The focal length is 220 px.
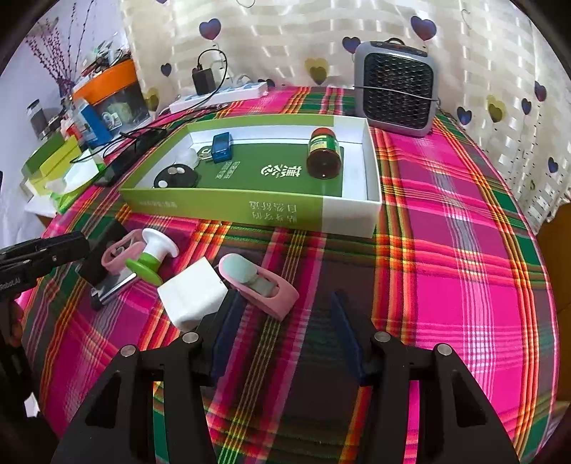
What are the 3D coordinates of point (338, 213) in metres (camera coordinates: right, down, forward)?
(0.035, -0.017, 0.139)

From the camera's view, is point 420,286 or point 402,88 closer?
point 420,286

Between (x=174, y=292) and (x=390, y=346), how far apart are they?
0.384ft

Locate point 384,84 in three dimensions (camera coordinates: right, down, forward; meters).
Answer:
(0.127, -0.196, 0.206)

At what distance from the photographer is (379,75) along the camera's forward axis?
0.200 metres

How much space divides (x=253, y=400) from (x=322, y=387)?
0.122 ft

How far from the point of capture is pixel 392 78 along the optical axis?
19.5 centimetres

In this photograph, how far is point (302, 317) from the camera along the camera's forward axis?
12.2cm

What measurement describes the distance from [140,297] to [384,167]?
0.833ft

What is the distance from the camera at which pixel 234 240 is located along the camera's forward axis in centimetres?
16.3

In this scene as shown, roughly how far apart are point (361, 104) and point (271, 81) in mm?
339

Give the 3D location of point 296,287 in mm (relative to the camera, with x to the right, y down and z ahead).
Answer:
(8, 30, 135)

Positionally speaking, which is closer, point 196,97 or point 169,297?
point 169,297

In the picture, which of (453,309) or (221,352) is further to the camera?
(453,309)

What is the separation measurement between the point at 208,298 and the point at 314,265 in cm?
7.0

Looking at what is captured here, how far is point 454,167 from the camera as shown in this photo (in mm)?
202

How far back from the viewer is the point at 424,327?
0.106m

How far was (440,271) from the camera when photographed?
0.415 ft

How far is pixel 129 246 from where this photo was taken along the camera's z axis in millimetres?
149

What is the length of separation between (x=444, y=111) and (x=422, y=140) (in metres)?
0.274

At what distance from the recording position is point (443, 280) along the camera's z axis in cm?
12.2

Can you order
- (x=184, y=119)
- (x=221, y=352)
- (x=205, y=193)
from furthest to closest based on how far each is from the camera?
(x=184, y=119) > (x=205, y=193) > (x=221, y=352)

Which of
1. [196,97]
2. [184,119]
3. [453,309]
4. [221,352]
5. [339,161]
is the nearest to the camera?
[221,352]
